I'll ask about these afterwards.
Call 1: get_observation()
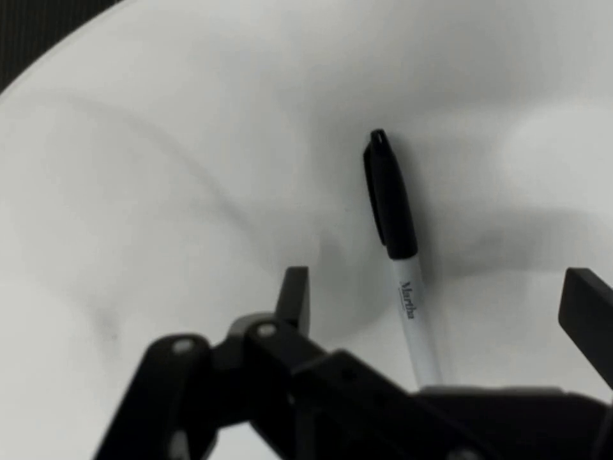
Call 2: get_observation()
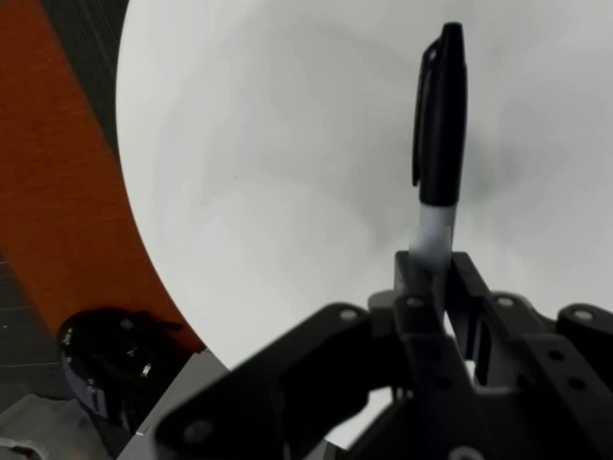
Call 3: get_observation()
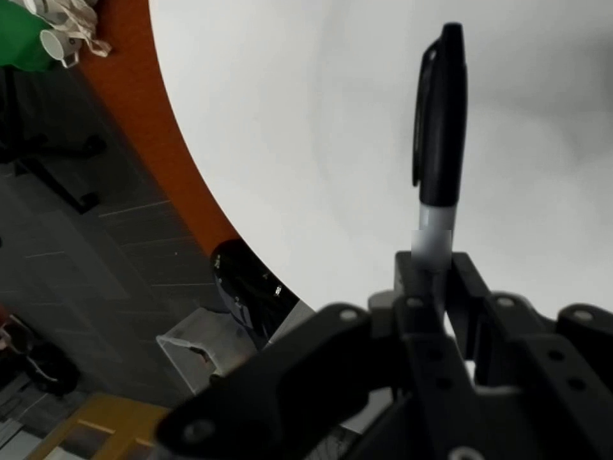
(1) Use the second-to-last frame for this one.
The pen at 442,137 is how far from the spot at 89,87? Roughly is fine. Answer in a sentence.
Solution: The distance from the spot at 89,87 to the pen at 442,137 is 53 inches.
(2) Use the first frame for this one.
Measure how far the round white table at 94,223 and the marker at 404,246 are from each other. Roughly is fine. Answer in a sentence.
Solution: Taking depth into account, the round white table at 94,223 and the marker at 404,246 are 6 inches apart.
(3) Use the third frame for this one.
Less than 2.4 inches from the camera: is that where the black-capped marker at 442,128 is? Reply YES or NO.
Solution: NO
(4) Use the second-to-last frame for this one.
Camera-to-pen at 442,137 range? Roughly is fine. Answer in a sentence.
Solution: Seen from the camera, the pen at 442,137 lies at a depth of 5 inches.
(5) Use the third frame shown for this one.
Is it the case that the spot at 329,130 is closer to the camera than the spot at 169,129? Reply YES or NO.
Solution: YES
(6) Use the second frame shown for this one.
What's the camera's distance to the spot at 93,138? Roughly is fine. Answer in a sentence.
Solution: From where the picture was taken, the spot at 93,138 is about 54 inches away.
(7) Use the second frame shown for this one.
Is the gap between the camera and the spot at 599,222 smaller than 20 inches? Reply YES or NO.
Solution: YES
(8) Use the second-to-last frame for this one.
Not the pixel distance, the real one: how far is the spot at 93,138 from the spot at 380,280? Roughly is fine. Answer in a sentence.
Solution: From the spot at 93,138 to the spot at 380,280 it is 48 inches.
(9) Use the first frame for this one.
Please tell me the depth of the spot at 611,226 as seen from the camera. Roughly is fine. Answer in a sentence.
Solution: The depth of the spot at 611,226 is 8 inches.
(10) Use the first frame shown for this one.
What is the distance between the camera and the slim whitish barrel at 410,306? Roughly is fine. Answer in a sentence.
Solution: The range from the camera to the slim whitish barrel at 410,306 is 9 inches.
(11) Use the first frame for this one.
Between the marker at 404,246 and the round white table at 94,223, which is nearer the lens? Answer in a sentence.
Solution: Looking at the round white table at 94,223 and the marker at 404,246, what sits nearer the lens is the marker.
